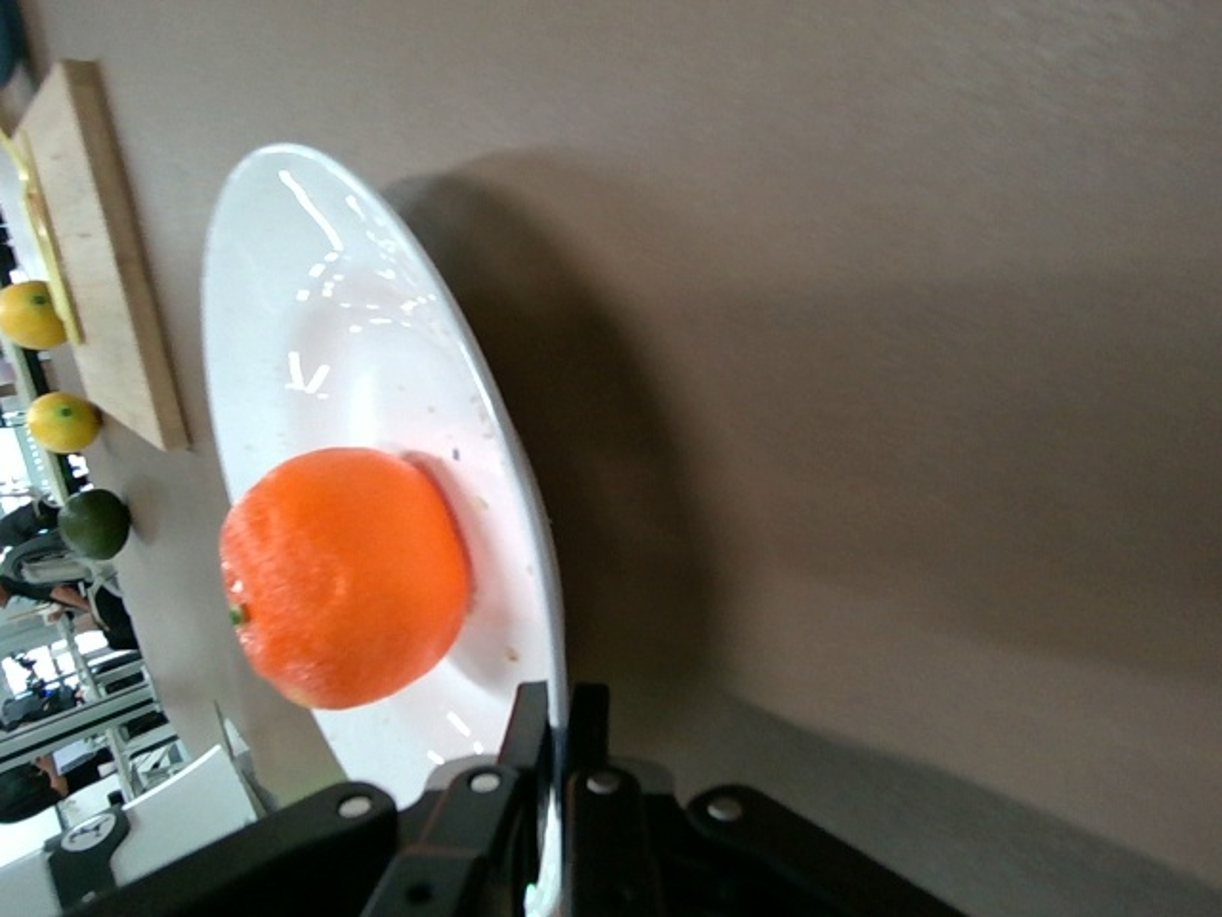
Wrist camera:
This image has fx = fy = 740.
**What's the minimum gripper opening that fits around the orange at pixel (346, 572)? (Unit: centimetres) Just the number.**
6.0

**How far is the orange at pixel (346, 572) located from the plate at pixel (337, 335)? (Unit: centimetres) Just the number.**
8.2

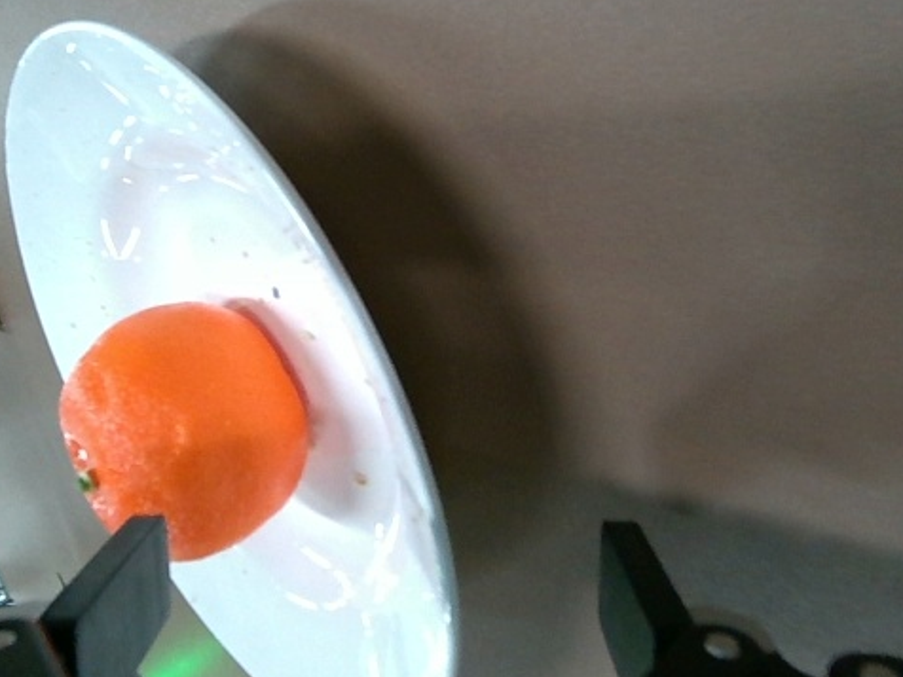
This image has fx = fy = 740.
**How far is the plate at pixel (150, 201) located from the orange at pixel (183, 418)? (Unit: centimetres) Just the number.**
7.9

